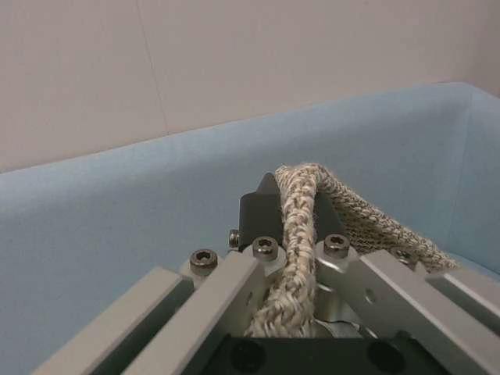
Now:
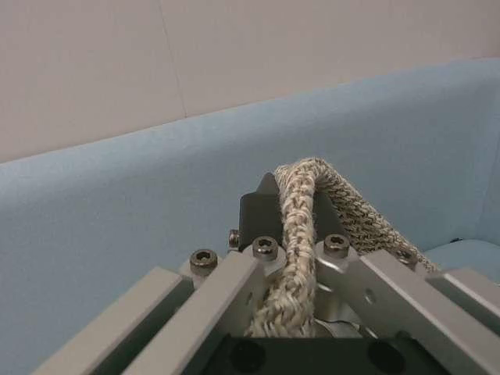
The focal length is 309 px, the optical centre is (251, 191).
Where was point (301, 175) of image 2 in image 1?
moved
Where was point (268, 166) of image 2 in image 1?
[245, 181]
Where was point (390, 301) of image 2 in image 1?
on the gripper
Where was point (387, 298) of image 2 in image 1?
on the gripper
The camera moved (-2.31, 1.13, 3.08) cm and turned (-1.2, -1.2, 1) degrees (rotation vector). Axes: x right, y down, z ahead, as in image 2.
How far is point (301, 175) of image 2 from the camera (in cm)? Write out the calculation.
Same point in image 1: it moved, so can't triangulate
Depth by eye ≈ 17.6 cm
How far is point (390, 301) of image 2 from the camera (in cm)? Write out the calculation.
Same point in image 1: it moves with the camera, so can't triangulate
Depth by eye ≈ 9.7 cm
